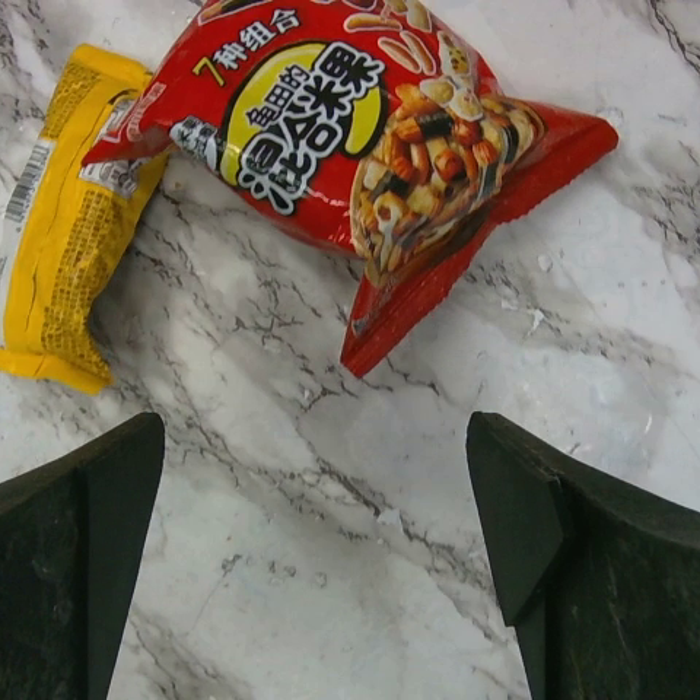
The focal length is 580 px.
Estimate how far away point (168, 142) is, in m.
0.160
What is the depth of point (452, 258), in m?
0.176
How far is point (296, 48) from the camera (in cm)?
15.4
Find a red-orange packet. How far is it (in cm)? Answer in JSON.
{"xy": [349, 115], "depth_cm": 14.9}
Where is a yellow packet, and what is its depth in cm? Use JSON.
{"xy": [70, 218], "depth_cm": 18.9}
